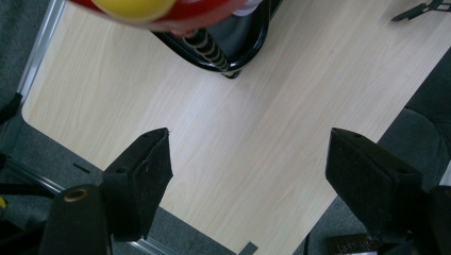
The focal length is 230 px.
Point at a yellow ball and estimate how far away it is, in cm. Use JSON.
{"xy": [118, 10], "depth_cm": 6.5}
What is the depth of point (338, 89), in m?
0.386
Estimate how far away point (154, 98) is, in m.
0.415
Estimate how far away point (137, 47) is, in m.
0.404
